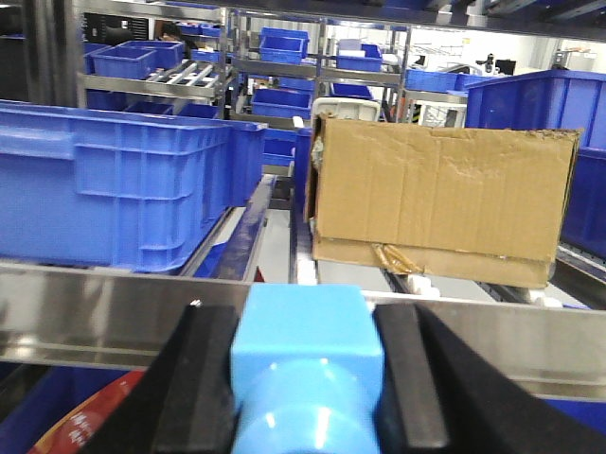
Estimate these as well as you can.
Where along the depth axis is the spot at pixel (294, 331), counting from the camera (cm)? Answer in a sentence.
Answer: Looking through the camera, the spot at pixel (294, 331) is about 9 centimetres away.
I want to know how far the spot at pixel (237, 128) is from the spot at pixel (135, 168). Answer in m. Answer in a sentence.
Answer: A string stretched from the spot at pixel (237, 128) to the spot at pixel (135, 168) would measure 0.47 metres.
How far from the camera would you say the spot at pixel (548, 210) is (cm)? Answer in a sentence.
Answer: The distance between the lens and the spot at pixel (548, 210) is 58 centimetres.
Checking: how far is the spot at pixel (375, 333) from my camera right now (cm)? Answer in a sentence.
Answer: Relative to the camera, the spot at pixel (375, 333) sits at a depth of 9 centimetres.
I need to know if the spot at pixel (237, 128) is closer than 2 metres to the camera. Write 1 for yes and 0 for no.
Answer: 1
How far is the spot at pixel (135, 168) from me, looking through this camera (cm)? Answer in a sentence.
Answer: From the lens, the spot at pixel (135, 168) is about 49 centimetres away.
